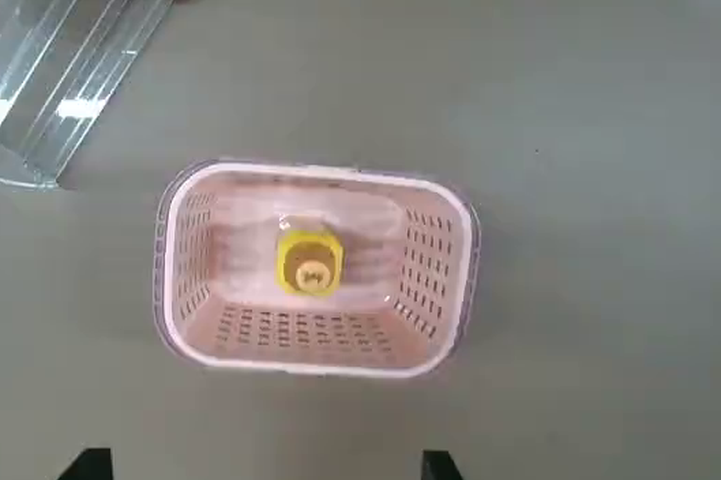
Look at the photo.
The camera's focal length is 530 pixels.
I need the width of the pink basket. Measure in centimetres. Tell me briefly.
Somewhere near 19.8 cm.
I need the length of the pink basket. Measure in centimetres. Tell me briefly.
Approximately 29.7 cm.
